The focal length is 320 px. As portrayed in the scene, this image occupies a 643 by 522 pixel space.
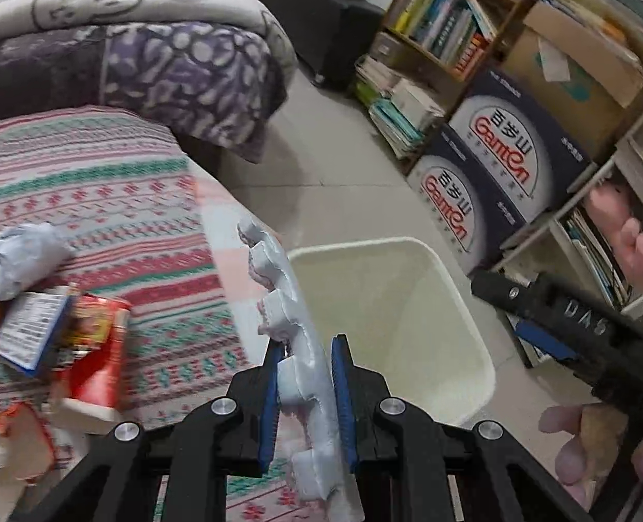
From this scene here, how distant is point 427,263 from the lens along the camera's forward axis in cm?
39.6

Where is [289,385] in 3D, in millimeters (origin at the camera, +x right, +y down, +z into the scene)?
(-10, 39, 93)

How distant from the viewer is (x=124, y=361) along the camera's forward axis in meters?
0.20

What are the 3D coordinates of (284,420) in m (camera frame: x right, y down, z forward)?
(-0.027, 0.122, 0.220)

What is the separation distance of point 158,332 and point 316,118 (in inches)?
38.07

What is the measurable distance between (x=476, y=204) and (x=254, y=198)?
56.2cm

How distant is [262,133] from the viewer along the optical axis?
537mm

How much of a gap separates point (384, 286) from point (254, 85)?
1.223ft

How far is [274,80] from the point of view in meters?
0.53

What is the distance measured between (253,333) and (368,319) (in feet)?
0.84

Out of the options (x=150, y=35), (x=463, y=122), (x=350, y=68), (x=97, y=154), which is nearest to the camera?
(x=97, y=154)

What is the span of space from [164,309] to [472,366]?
13.45 inches

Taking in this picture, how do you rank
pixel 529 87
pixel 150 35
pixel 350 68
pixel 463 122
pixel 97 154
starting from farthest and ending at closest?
pixel 350 68 > pixel 463 122 > pixel 529 87 > pixel 150 35 > pixel 97 154

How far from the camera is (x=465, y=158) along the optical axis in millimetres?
768

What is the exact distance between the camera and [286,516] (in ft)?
0.58

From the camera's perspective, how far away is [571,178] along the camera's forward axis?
21.09 inches

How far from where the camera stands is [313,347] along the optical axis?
0.338 feet

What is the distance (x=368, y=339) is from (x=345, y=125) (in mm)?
818

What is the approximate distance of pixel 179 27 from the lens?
363mm

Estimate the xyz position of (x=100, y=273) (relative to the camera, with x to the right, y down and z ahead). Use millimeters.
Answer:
(-187, 10, 224)

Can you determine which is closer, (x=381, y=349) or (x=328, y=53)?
(x=381, y=349)

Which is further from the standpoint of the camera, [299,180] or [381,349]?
[299,180]

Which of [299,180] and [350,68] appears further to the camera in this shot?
[350,68]
